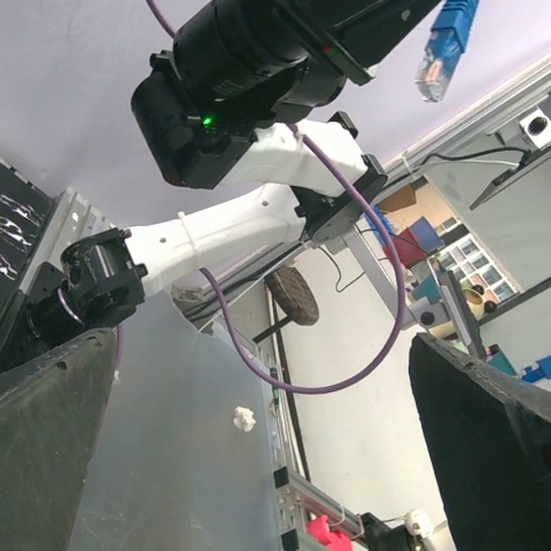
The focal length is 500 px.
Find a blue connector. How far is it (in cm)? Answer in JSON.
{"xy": [429, 80], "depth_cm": 16.6}
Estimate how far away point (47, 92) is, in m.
0.68
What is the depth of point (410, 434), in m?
2.53
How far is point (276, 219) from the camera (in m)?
0.55
